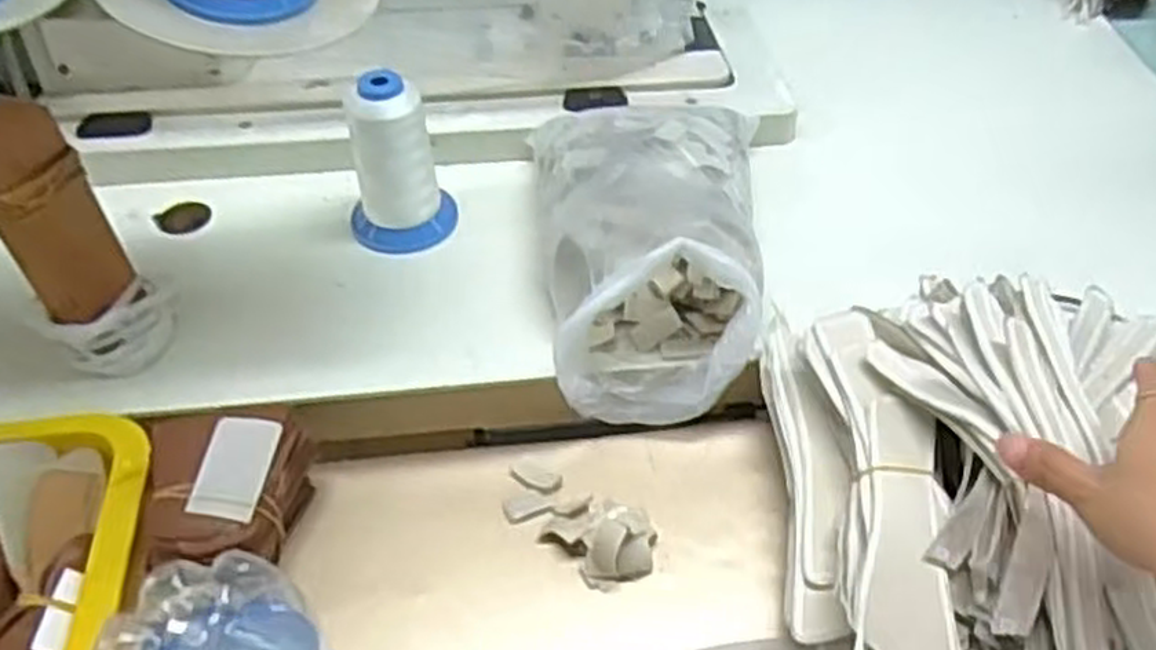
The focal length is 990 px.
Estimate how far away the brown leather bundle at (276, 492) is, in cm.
51.4
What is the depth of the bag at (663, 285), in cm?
62.8
